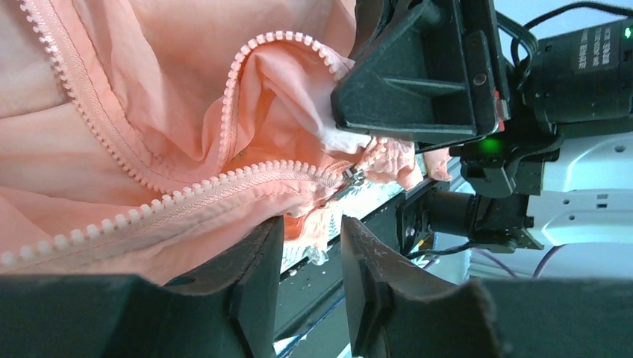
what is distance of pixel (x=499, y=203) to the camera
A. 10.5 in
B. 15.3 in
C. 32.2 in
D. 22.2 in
B. 15.3 in
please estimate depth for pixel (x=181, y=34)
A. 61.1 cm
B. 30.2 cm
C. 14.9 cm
C. 14.9 cm
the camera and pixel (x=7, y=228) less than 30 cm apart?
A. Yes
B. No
A. Yes
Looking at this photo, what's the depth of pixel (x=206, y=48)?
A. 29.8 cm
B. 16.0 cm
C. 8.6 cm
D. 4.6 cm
B. 16.0 cm
